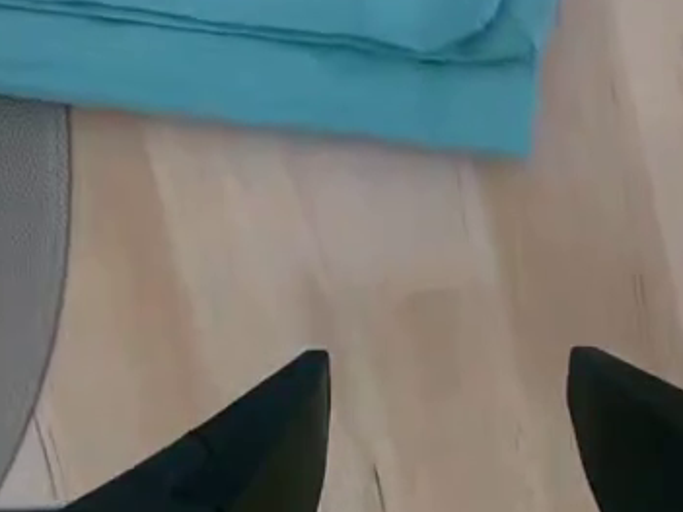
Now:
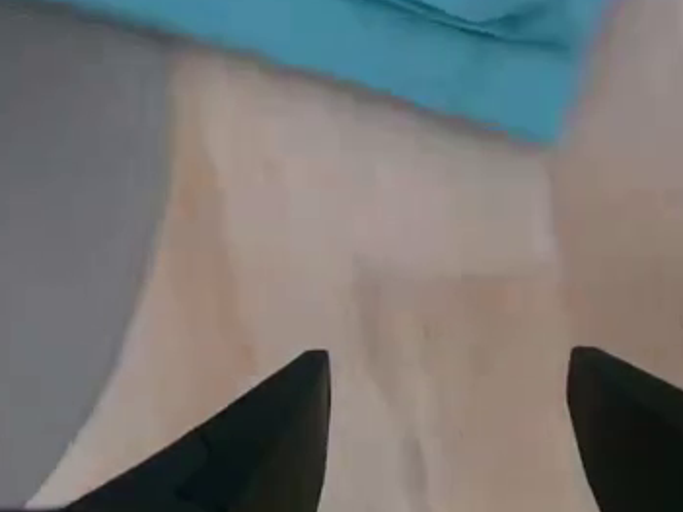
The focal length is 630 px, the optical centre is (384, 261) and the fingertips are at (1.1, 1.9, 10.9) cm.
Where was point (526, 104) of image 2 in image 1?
[483, 123]
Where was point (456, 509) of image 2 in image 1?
out of view
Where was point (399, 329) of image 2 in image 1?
[350, 340]
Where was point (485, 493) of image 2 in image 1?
[443, 503]
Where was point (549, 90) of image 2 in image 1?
[511, 106]
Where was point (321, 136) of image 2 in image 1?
[271, 173]
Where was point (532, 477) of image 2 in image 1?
[488, 484]
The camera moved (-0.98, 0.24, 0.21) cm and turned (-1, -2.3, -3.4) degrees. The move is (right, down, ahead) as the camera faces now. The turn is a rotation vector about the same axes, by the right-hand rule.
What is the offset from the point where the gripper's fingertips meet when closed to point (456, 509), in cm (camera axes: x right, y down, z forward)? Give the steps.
Same point in image 1: out of view, so can't triangulate
Estimated depth ≈ 17.3 cm
Right of the camera = (x − centre x) × depth ÷ focal length = (456 − 384) × 17.3 ÷ 630 = 2.0 cm
Down from the camera = (y − centre y) × depth ÷ focal length = (509 − 261) × 17.3 ÷ 630 = 6.8 cm
From the fingertips = (right, down, depth) − fingertips = (2.0, 6.8, 17.3) − (1.1, 1.9, 10.9) = (0.9, 4.9, 6.4) cm
Would the fingertips close on that exact spot? no
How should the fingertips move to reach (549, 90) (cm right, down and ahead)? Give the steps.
Same point in image 1: (511, 106)
Lens distortion: small
Corrected for the turn = (511, 106) rotated by (1, 2.3, 3.4) degrees = (548, 101)
Parallax in y = 101 − 90 = 11 px
Pixels from centre = 101 − 261 = -160 px
Depth = (focal length × move down − pixels from centre × move ahead) ÷ parallax = (630 × 0.24 − (-160) × 0.21) ÷ 11 = (151.2 − (-33.6)) ÷ 11 = 184.8 ÷ 11 = 16.8 cm
Right of the camera = (x − centre x) × depth ÷ focal length = (549 − 384) × 16.8 ÷ 630 = 4.4 cm
Down from the camera = (y − centre y) × depth ÷ focal length = (90 − 261) × 16.8 ÷ 630 = -4.6 cm
From the fingertips = (right, down, depth) − fingertips = (4.4, -4.6, 16.8) − (1.1, 1.9, 10.9) = (3.3, -6.5, 5.9) cm
Would the fingertips close on that exact spot? no
